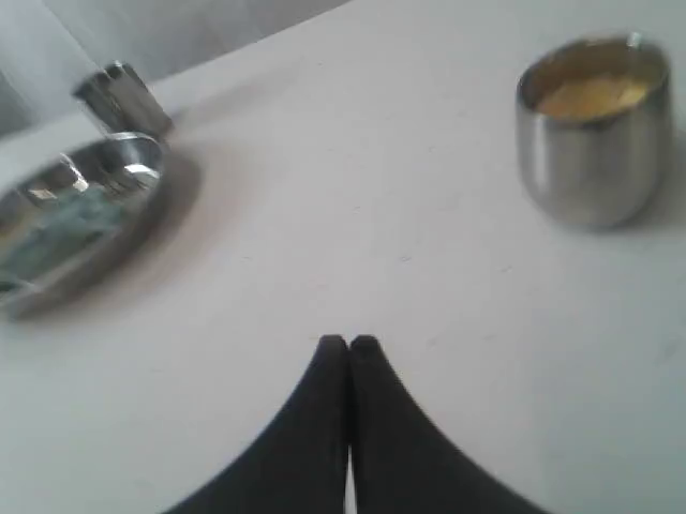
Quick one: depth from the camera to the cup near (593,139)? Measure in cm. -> 24.1
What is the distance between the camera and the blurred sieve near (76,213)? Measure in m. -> 0.485
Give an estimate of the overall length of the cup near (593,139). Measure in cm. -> 10.1
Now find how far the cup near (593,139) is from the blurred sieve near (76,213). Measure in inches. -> 17.0
